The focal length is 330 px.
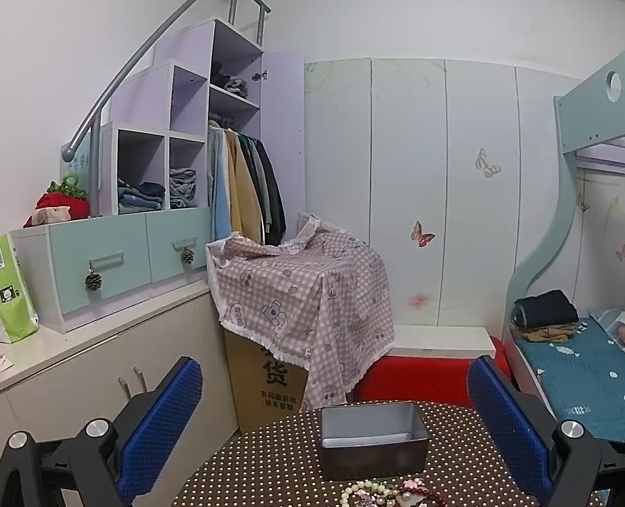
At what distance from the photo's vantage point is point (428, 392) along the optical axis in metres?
1.419

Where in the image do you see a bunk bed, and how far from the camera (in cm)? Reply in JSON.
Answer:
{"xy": [605, 390], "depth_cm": 77.6}

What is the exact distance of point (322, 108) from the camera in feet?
5.694

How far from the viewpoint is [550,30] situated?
1239 mm

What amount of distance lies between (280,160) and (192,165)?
562mm

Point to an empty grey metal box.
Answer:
(372, 439)

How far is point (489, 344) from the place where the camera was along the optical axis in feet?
4.576

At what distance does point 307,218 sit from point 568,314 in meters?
1.415

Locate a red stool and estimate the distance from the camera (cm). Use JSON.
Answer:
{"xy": [422, 380], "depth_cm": 141.9}

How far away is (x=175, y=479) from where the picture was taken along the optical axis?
0.920 metres

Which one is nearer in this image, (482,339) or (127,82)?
(127,82)

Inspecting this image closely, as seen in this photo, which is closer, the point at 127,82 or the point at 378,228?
the point at 127,82

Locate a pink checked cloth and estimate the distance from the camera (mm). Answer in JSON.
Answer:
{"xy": [304, 299], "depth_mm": 1064}

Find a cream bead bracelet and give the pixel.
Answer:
(363,500)

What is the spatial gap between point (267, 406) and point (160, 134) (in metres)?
1.136

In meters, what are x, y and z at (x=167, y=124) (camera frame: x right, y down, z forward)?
(-0.548, -0.485, 1.095)

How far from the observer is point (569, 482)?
0.041m

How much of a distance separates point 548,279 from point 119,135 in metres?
2.058

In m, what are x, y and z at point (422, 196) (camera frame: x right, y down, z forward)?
(0.565, -0.300, 1.645)

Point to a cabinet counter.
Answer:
(41, 353)

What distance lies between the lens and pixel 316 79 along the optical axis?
1.723m

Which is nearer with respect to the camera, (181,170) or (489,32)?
(181,170)

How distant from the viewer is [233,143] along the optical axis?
141.5 centimetres
